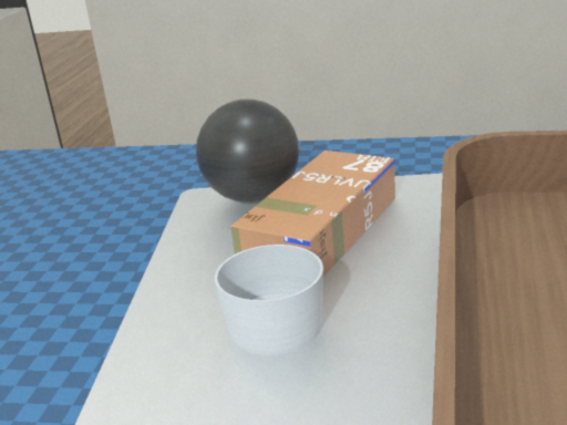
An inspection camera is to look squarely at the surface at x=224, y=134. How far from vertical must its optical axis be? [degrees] roughly 50 deg
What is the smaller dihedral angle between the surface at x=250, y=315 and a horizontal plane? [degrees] roughly 85 deg
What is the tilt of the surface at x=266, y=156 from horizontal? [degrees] roughly 78 deg
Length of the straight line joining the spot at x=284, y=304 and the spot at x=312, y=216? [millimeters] roughly 83 mm
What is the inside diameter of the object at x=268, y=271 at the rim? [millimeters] roughly 48 mm
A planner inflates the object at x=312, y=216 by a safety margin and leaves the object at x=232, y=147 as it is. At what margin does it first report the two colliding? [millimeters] roughly 9 mm
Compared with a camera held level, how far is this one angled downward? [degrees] roughly 26 deg
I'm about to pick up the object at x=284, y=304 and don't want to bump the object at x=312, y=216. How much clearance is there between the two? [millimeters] roughly 12 mm
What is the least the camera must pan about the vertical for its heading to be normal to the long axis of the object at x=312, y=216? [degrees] roughly 60 deg
